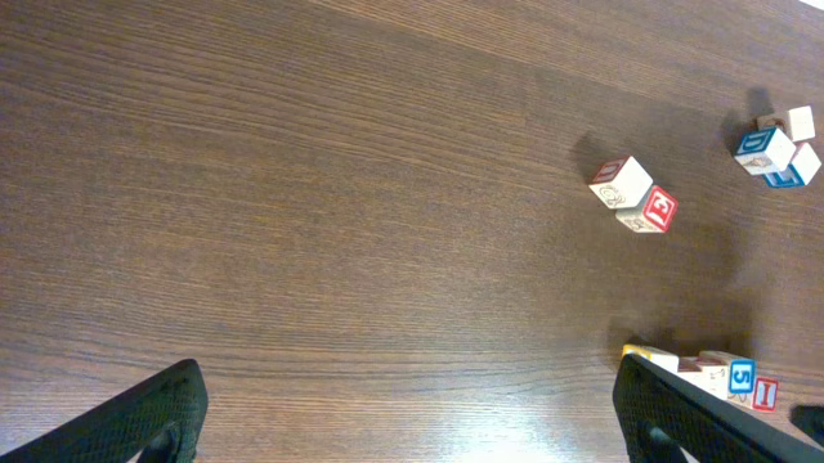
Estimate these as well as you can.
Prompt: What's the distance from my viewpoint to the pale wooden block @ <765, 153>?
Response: 38.5 cm.

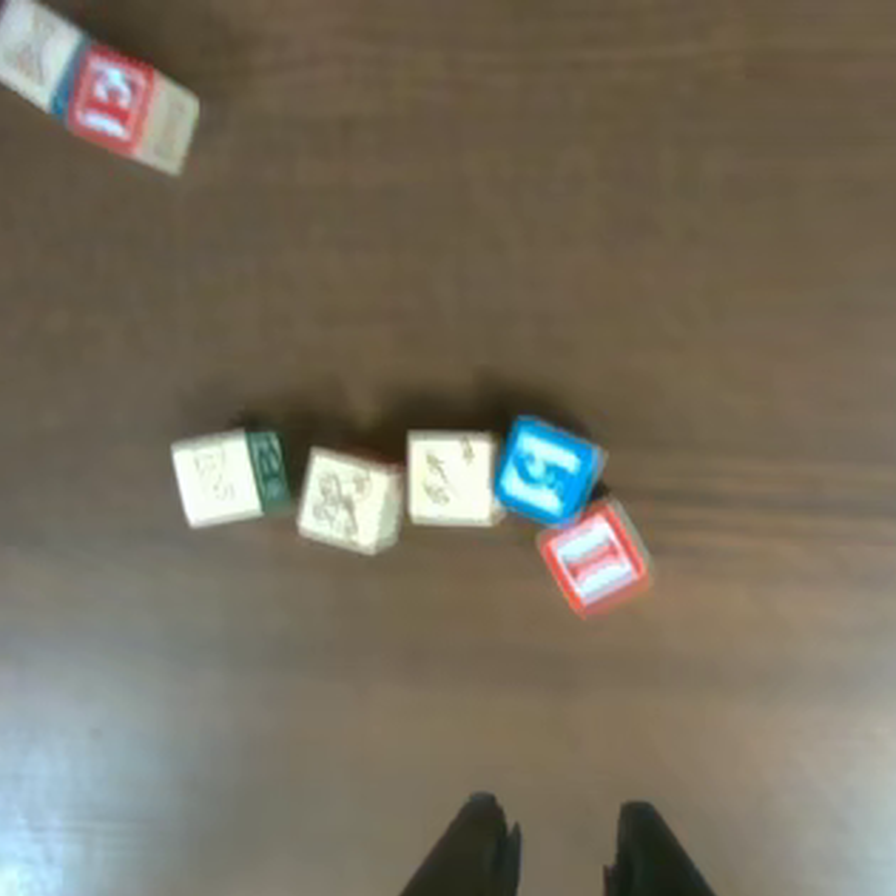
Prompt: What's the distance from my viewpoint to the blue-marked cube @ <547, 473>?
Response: 32.2 cm.

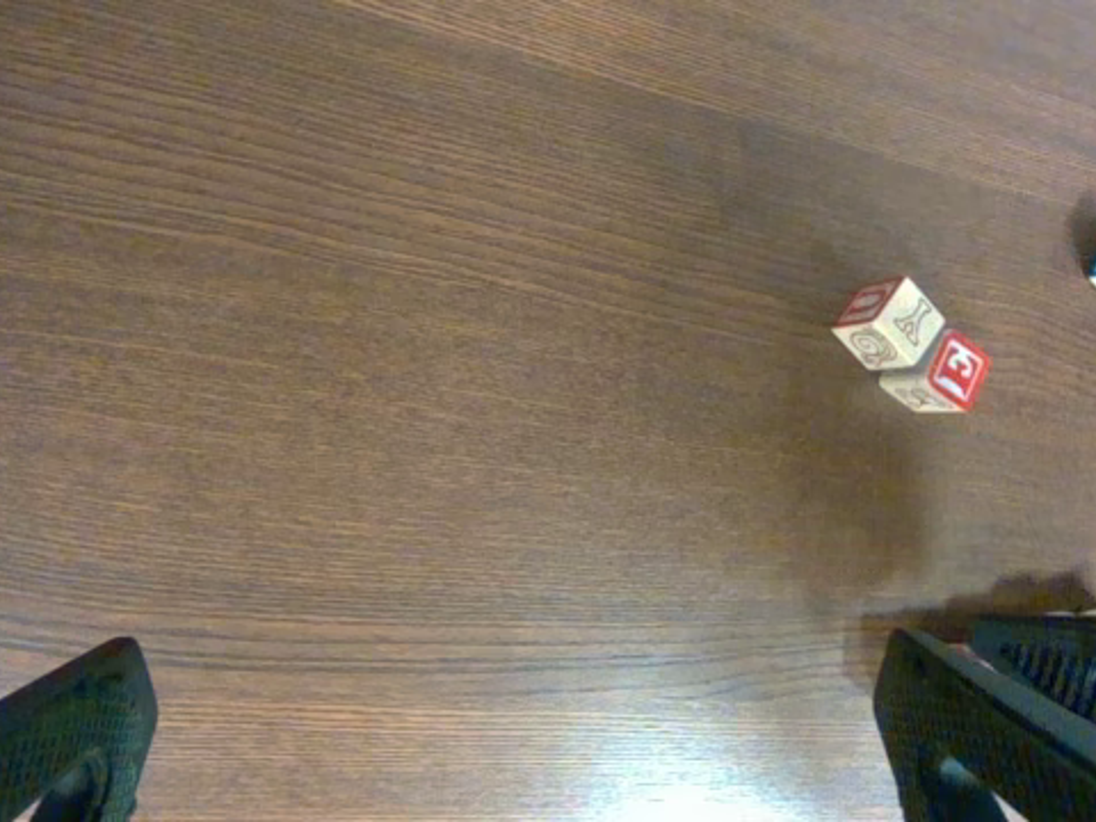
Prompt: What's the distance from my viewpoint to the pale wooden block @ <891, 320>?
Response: 33.6 cm.

